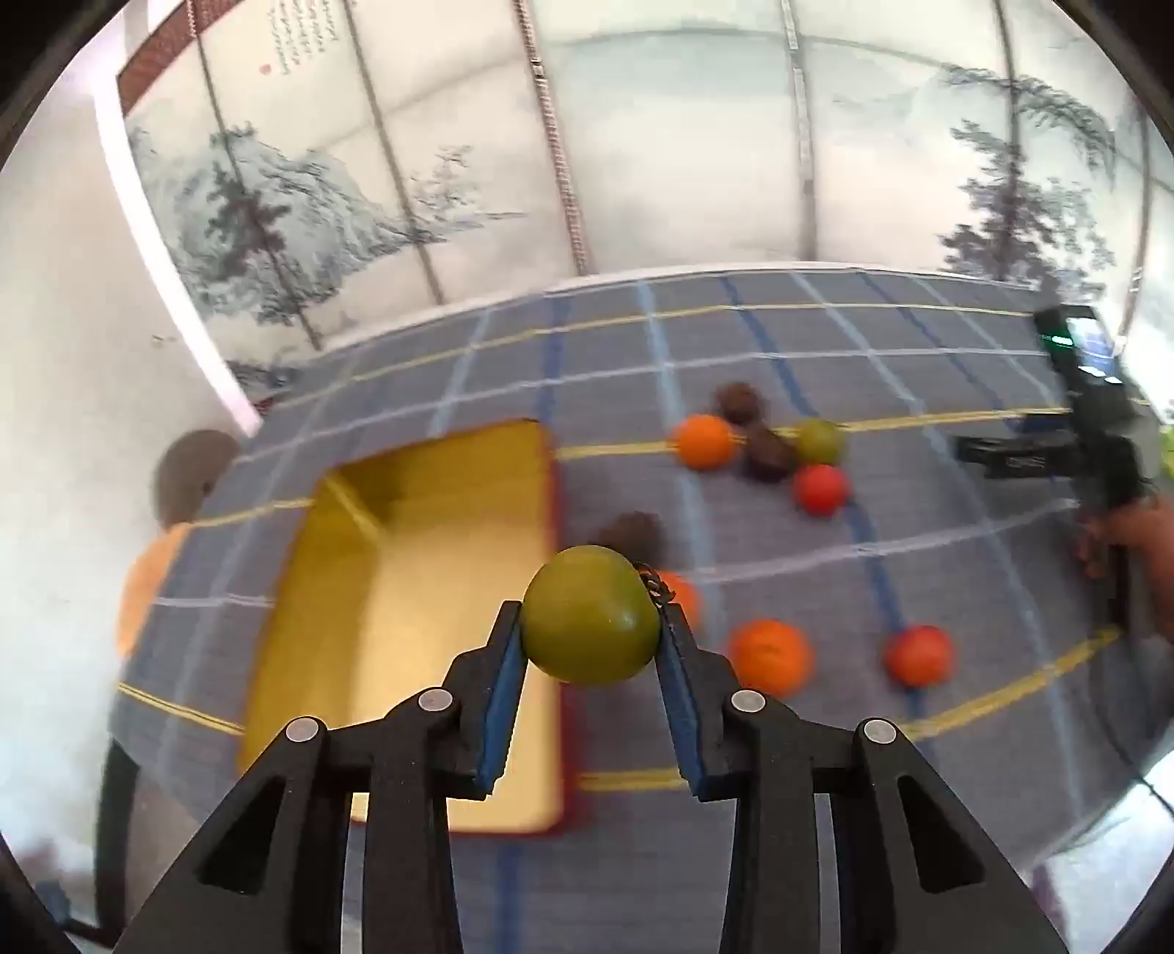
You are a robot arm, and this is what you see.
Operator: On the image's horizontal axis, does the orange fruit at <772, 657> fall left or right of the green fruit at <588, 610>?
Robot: Right.
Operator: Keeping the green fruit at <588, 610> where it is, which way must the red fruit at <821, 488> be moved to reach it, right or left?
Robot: Left.
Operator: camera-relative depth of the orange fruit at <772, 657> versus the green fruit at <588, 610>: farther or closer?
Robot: Farther.
